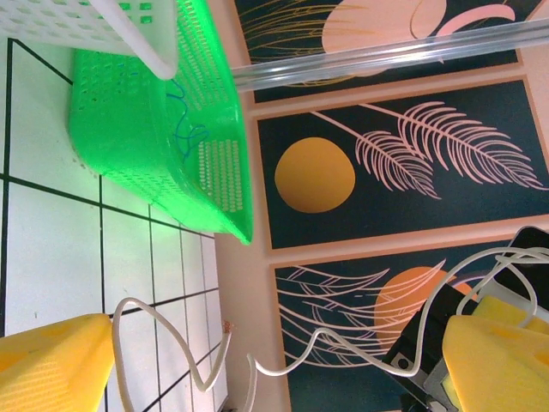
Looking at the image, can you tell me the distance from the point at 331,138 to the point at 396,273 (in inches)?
13.04

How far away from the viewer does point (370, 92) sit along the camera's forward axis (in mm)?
789

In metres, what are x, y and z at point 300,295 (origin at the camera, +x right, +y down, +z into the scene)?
(0.060, 0.189, 0.730)

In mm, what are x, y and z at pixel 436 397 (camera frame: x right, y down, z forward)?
(83, 97, 171)

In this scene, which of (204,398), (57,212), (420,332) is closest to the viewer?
(420,332)

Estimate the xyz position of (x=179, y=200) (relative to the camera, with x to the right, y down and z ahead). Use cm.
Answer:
(-9.7, -0.8, 35.2)

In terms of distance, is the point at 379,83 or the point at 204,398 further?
the point at 379,83

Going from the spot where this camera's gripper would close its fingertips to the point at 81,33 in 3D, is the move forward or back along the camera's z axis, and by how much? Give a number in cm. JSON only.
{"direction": "forward", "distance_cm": 9.9}

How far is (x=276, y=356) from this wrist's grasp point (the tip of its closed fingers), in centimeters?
67.4

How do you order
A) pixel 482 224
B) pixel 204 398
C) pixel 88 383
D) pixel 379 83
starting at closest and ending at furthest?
1. pixel 88 383
2. pixel 204 398
3. pixel 482 224
4. pixel 379 83

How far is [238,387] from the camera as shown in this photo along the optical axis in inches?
27.56

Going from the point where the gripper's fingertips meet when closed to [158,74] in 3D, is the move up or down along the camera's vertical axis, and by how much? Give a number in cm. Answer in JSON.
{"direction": "up", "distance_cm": 11.8}

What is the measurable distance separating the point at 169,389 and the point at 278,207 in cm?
44.8

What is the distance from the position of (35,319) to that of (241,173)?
0.41 meters

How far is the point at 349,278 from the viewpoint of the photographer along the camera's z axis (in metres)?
0.73

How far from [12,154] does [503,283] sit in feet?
1.06

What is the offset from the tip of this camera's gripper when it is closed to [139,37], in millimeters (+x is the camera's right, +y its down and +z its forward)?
(-73, -125, 86)

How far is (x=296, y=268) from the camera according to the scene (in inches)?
29.18

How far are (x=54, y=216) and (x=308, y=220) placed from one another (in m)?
0.56

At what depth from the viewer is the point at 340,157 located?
0.77 meters

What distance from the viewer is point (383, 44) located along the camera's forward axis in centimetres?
76.3

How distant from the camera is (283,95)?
0.81 m

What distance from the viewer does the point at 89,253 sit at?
0.28 meters

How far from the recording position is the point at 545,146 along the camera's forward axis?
726 mm

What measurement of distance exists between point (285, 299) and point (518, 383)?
684mm

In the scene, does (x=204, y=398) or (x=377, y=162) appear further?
(x=377, y=162)
